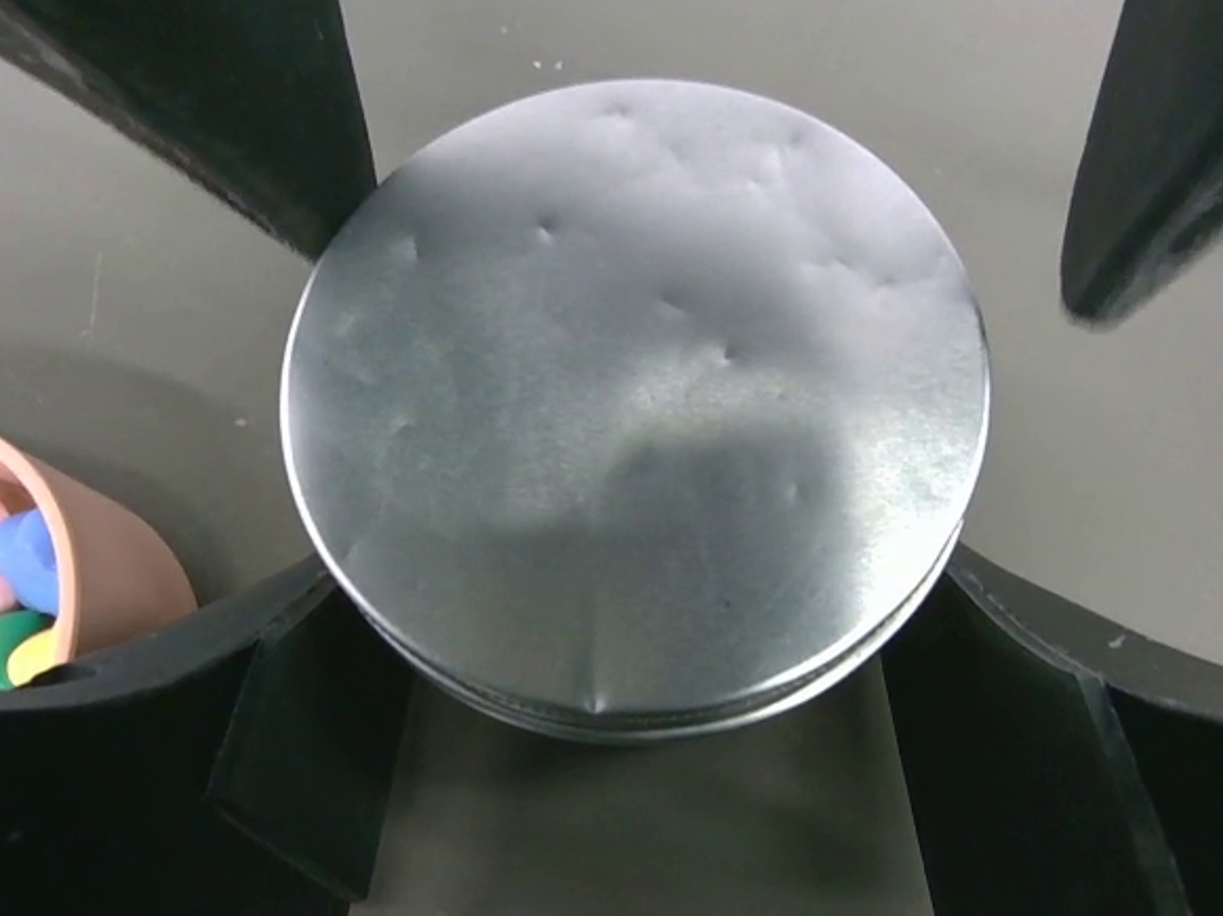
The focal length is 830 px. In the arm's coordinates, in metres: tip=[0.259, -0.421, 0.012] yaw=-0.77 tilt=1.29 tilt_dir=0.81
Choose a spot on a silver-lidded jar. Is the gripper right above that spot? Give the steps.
Silver-lidded jar: at (636, 369)
Going straight down, the gripper lands at: (645, 517)
Offset right in the picture ≈ 0.002 m
Offset up in the picture ≈ -0.002 m
Picture right, in the arm's axes = (cos(yaw), sin(yaw)) = (cos(-0.77), sin(-0.77)) = (0.718, -0.696)
Picture up, in the arm's axes = (-sin(yaw), cos(yaw)) = (0.696, 0.718)
Move = offset right × picture right + offset up × picture up = 0.002 × (0.718, -0.696) + (-0.002) × (0.696, 0.718) = (0.000, -0.003) m
Goal = tip + move = (0.259, -0.421) + (0.000, -0.003) = (0.259, -0.424) m
Length of the move = √(0.000² + (-0.003)²) = 0.003 m
Lined up (within 0.02 m)? 0.003 < 0.02, so yes
